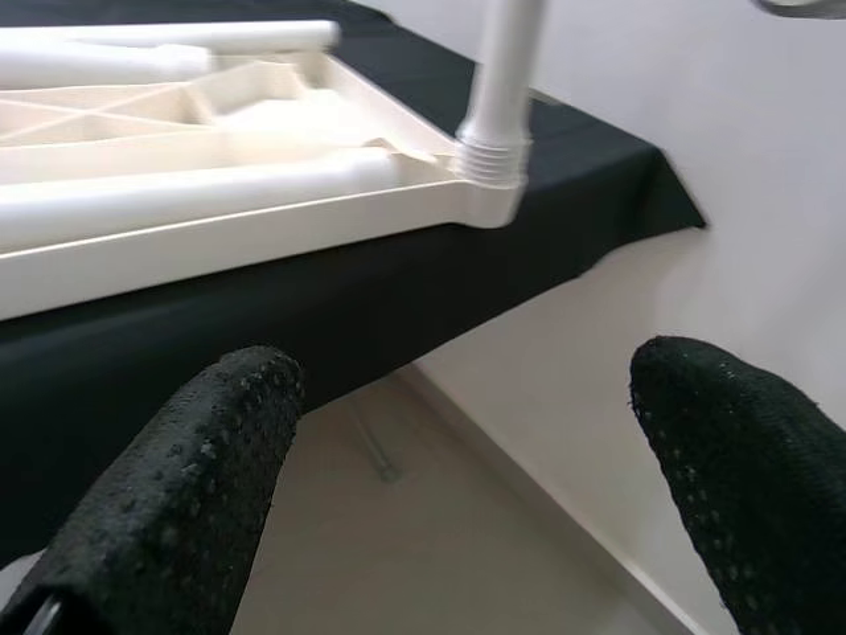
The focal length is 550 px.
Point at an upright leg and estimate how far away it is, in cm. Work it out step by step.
Location: (501, 93)
Opposite edges: (473, 87), (530, 94)
Apparent size = √((530 - 473)² + (94 - 87)²) = 57 px
Real size ≈ 4.1 cm
Depth = focal length · real size / apparent size = 550 · 4.1 / 57 = 39.6 cm
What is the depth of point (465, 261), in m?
0.405
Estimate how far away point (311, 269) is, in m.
0.328
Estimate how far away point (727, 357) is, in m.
0.086
